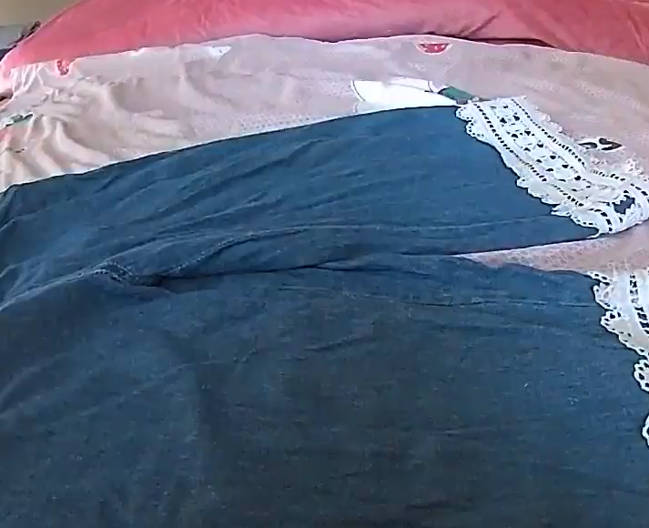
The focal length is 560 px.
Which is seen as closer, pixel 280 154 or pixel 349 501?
pixel 349 501

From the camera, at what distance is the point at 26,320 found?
0.24 meters

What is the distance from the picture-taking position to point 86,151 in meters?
0.49

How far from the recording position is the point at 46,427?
19.9 cm

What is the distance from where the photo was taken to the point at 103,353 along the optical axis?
0.23 m

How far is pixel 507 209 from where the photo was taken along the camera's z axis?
311mm

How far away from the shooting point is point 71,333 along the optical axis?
0.24m

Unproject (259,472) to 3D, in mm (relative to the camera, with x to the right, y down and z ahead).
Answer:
(-22, 67, 172)

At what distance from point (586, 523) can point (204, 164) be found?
34.7 centimetres

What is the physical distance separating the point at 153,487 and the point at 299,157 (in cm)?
26.6

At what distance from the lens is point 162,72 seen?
70.9 cm

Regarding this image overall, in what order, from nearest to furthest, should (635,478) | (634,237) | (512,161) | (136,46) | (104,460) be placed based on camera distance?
(635,478) < (104,460) < (634,237) < (512,161) < (136,46)

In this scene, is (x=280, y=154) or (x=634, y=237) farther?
(x=280, y=154)

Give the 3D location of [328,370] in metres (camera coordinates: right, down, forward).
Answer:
(0.001, 0.040, 0.206)

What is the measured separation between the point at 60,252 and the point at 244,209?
11.8 cm

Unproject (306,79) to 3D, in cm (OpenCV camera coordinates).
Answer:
(-2.3, -19.9, 58.0)

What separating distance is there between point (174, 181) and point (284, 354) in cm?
21.4

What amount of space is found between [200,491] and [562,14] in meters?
0.77

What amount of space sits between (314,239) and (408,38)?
535mm

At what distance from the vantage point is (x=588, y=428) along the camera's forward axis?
0.544 ft

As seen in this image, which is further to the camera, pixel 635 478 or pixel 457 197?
pixel 457 197

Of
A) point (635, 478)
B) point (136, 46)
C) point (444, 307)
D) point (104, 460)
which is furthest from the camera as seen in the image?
point (136, 46)

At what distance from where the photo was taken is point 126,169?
1.356 ft
